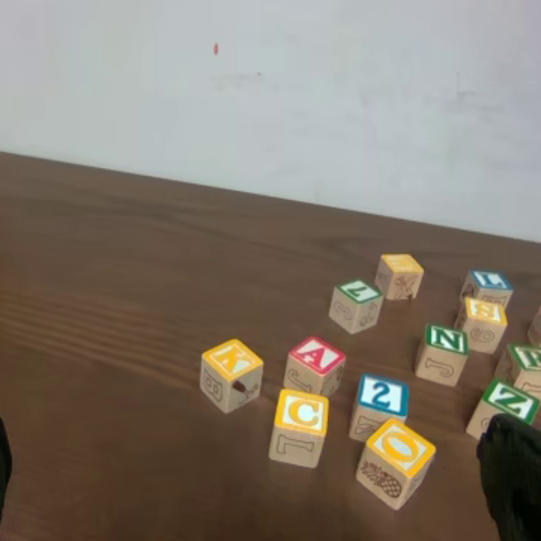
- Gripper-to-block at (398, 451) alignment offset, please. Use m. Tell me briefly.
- Approximately 0.086 metres to the right and 0.133 metres down.
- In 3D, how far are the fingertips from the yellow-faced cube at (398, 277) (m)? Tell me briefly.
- The fingertips are 0.367 metres from the yellow-faced cube at (398, 277).
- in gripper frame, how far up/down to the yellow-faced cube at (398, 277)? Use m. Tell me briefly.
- Shift 0.123 metres down.
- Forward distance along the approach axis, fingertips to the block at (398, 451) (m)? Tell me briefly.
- 0.124 metres from the fingertips.
